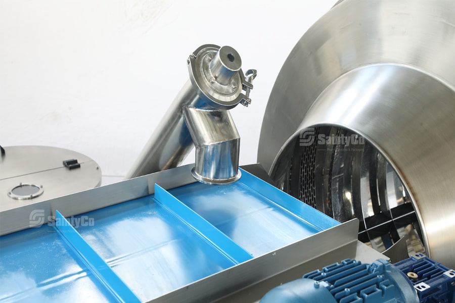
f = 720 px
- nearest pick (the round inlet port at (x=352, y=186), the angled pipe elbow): the angled pipe elbow
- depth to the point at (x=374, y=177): 1.80 m
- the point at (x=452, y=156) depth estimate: 1.33 m
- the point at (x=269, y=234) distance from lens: 1.39 m
